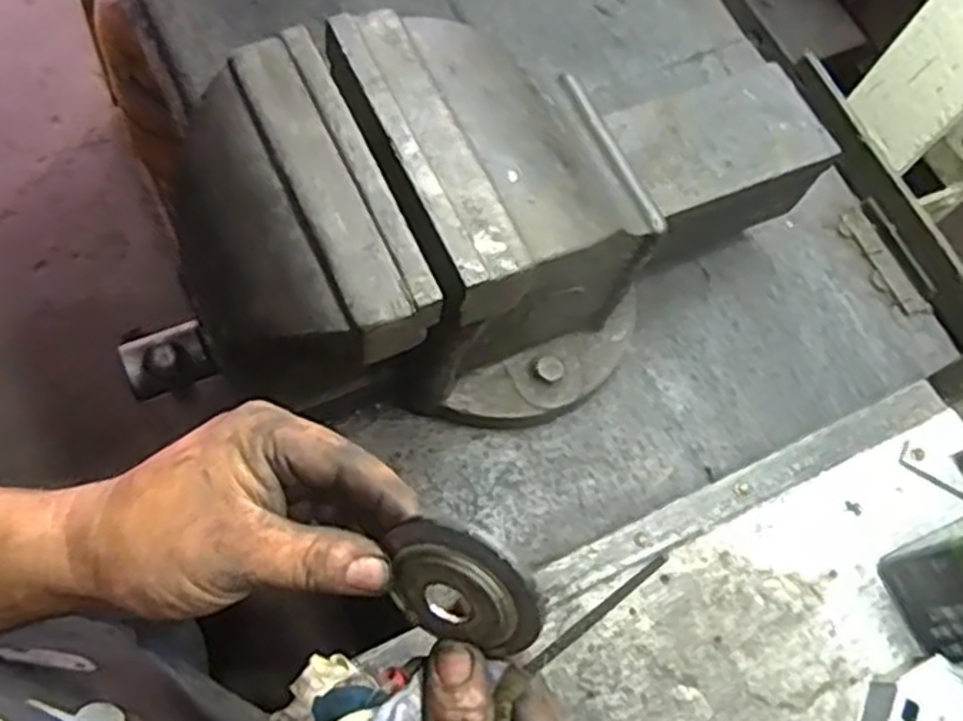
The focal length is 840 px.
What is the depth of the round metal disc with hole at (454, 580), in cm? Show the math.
Edge pixels: (384, 550), (545, 611)
Actual span ~ 6.8 cm
Span in the image = sqrt((545 - 384)**2 + (611 - 550)**2) = 172 px
Distance from the camera = focal length * actual span / span in the image = 840 * 6.8 / 172 = 33.2 cm
